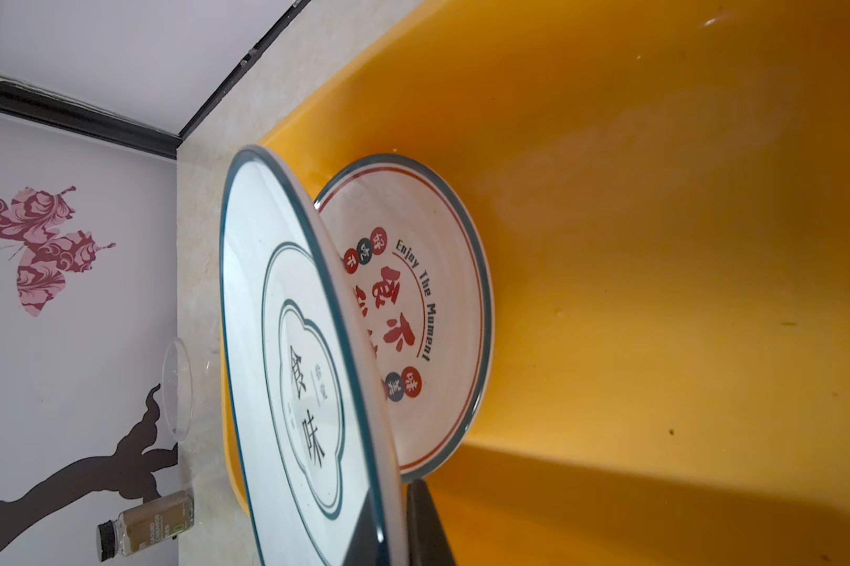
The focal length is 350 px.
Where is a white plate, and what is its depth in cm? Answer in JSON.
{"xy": [396, 217], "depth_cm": 23.0}
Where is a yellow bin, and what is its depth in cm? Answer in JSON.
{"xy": [672, 153], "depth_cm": 14.4}
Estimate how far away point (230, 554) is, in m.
0.44
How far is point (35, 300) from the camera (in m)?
0.52
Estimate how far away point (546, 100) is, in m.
0.18
